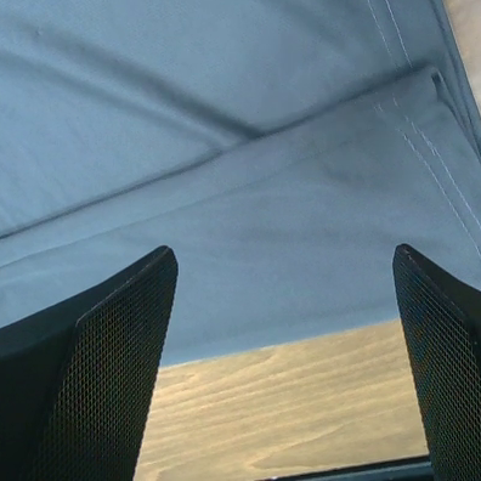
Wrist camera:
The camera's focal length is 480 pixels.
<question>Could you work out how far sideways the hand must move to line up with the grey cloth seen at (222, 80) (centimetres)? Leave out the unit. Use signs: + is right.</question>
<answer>-2.7</answer>
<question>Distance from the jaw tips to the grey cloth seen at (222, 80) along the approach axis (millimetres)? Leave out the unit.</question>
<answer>90</answer>
